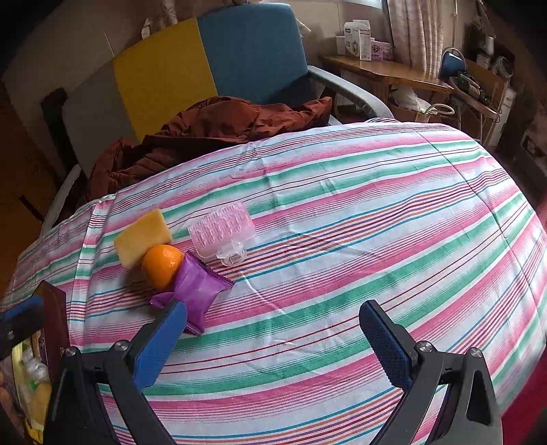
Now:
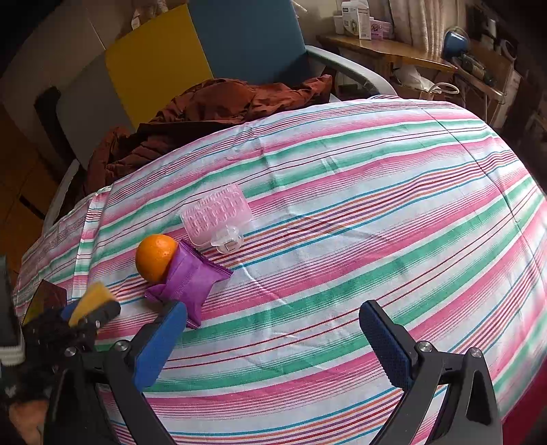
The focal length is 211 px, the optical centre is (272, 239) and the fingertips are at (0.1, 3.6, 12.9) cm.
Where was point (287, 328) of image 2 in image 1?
[286, 336]
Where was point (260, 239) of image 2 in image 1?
[262, 254]
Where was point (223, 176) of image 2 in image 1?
[227, 193]
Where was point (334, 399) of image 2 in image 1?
[329, 402]
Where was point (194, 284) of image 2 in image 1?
[200, 293]
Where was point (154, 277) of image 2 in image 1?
[160, 285]
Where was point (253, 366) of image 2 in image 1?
[254, 371]
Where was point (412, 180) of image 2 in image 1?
[405, 201]
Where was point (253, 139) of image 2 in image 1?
[256, 159]
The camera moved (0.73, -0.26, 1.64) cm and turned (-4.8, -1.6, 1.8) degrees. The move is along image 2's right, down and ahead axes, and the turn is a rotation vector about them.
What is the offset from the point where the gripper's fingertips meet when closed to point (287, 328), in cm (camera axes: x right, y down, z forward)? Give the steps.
Same point in image 1: (286, 336)
Lens distortion: too large to triangulate
Depth by eye ≈ 16.1 cm
Right of the camera ≈ 1.2 cm
Down from the camera ≈ 7.2 cm
From the fingertips = (right, down, depth) - fingertips = (1.2, 7.2, 16.1) - (0.1, 3.6, 12.9) = (1.1, 3.6, 3.2) cm
Between the fingers? no
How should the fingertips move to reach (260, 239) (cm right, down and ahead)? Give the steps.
Same point in image 1: (262, 254)
Lens distortion: small
Corrected for the turn = (262, 254) rotated by (4.8, 1.6, -1.8) degrees = (268, 237)
Shift in x = 268 - 260 = 8 px, too small to triangulate
Depth by eye ≈ 20.5 cm
Right of the camera = (x - centre x) · depth / focal length = (260 - 272) · 20.5 / 211 = -1.2 cm
Down from the camera = (y - centre y) · depth / focal length = (239 - 239) · 20.5 / 211 = 0.0 cm
From the fingertips = (right, down, depth) - fingertips = (-1.2, 0.0, 20.5) - (0.1, 3.6, 12.9) = (-1.3, -3.6, 7.6) cm
Between the fingers? no
